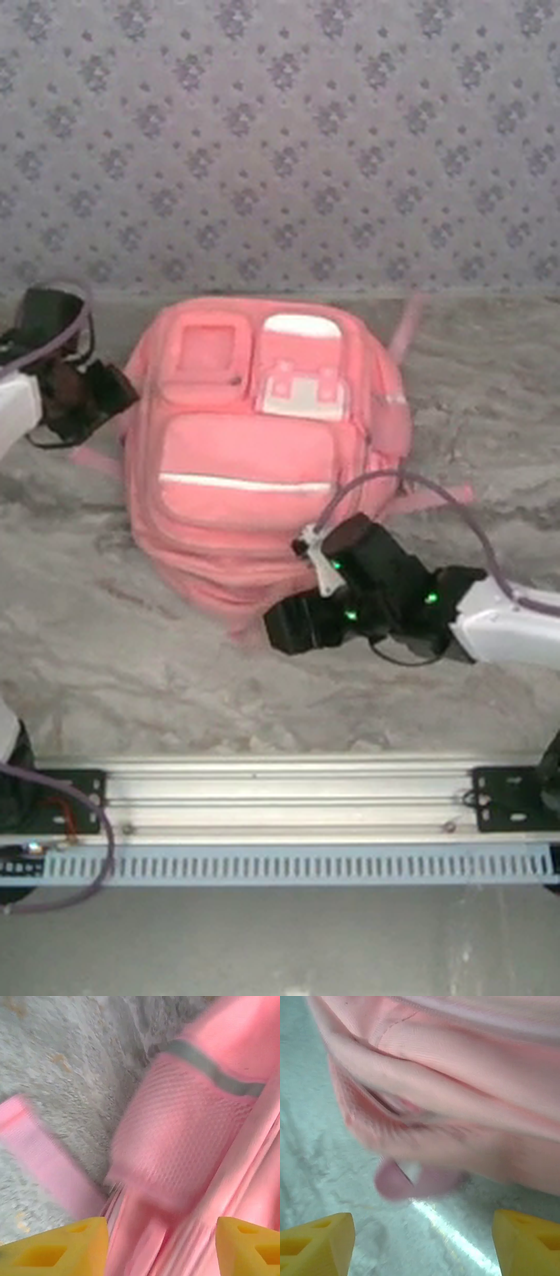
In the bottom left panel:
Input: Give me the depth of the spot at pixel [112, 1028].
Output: 0.181 m.
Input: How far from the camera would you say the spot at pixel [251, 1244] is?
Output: 0.067 m.
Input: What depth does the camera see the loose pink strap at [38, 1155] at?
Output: 0.176 m.
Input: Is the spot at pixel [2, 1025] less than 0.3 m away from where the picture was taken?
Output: Yes.
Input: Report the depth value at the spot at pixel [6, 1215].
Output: 0.174 m.
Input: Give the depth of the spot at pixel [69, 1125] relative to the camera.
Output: 0.180 m.
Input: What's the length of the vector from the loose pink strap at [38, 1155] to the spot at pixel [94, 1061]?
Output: 0.075 m.
